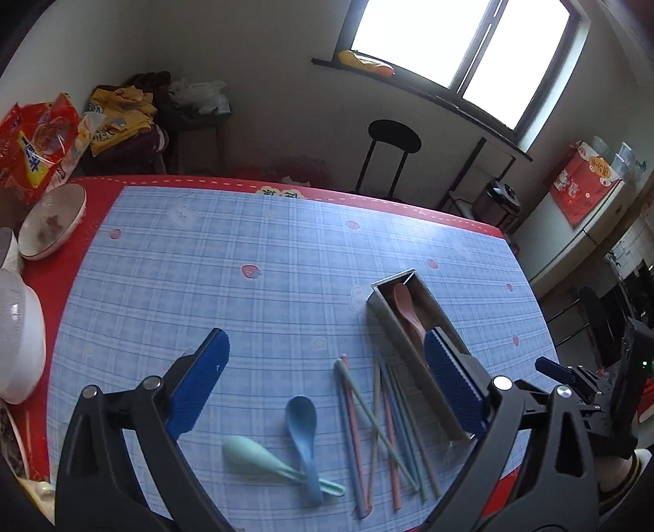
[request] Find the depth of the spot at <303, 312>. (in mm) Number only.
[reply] 356
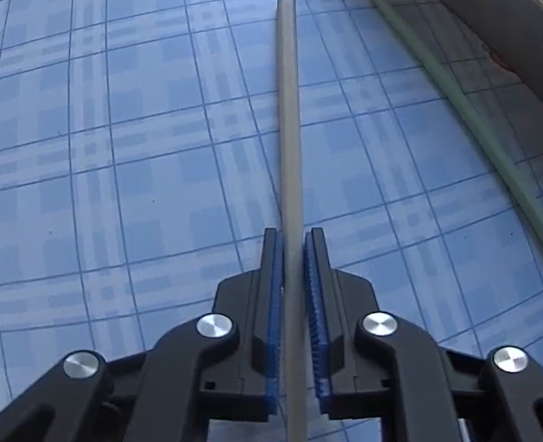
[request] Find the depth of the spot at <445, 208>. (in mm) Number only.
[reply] 141
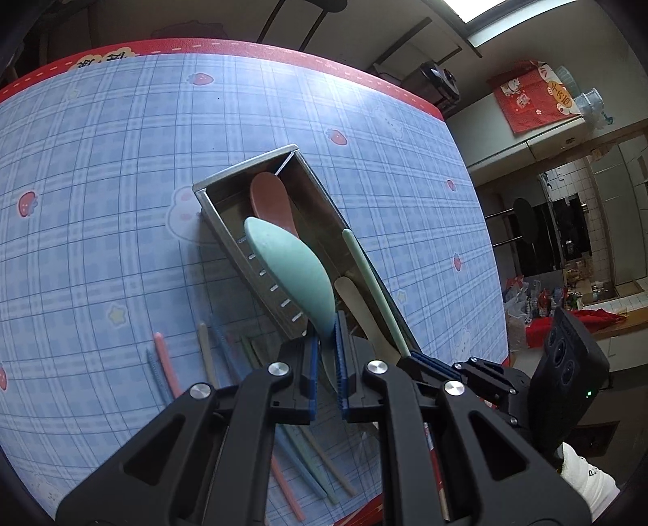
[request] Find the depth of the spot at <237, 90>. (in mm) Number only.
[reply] 222
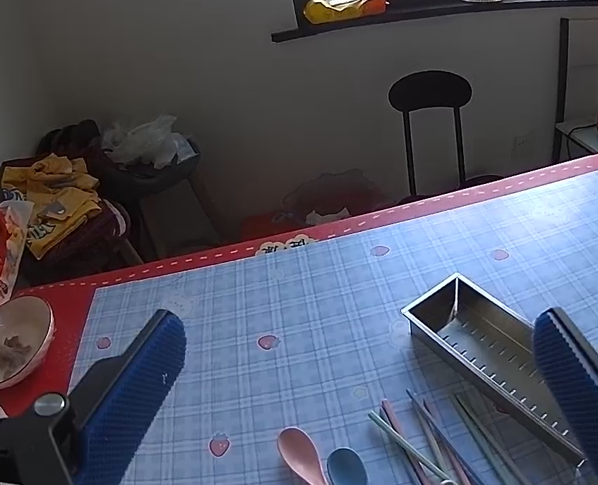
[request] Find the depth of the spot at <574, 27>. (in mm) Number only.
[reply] 1259
